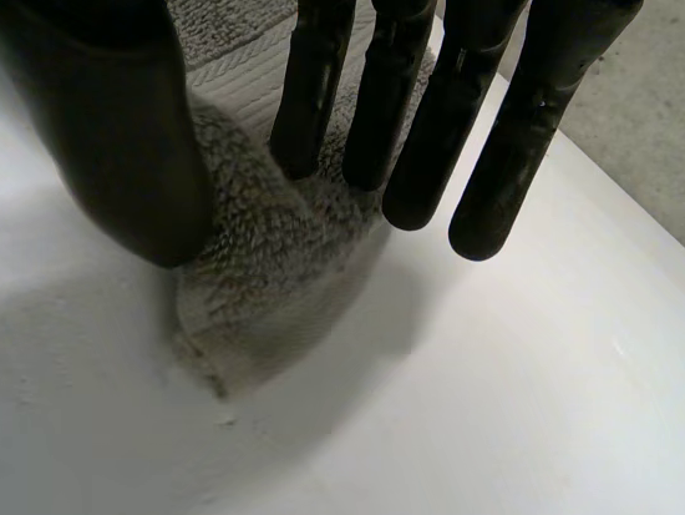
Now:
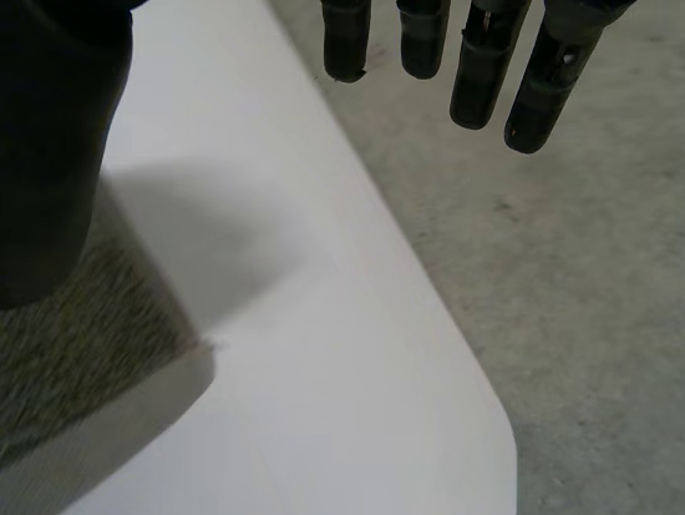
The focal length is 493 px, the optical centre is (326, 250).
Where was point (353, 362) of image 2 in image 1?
out of view
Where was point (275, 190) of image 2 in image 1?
[557, 189]
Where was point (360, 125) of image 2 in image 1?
[592, 132]
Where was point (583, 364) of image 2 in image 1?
out of view
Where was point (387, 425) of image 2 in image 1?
out of view
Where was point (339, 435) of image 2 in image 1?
out of view
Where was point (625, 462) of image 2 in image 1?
out of view
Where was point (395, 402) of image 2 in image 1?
out of view
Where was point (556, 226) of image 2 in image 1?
out of view
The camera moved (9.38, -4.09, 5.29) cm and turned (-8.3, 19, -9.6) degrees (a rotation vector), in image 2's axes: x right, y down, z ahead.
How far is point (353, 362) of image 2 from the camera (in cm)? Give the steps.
Same point in image 1: out of view, so can't triangulate
Estimated depth ≈ 33.0 cm
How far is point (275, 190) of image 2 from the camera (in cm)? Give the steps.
Same point in image 1: (557, 189)
Lens distortion: small
Without the rotation = (557, 189) rotated by (8.3, -19, 9.6) degrees = (394, 148)
Shift in x = 394 - 275 = 119 px
Pixels from centre = 394 - 326 = 68 px
Depth = (focal length × move right - pixels from centre × move ahead) / shift = (493 × 9.38 - 68 × 5.29) / 119 = (4624.34 - 359.72) / 119 = 4264.62 / 119 = 35.8 cm
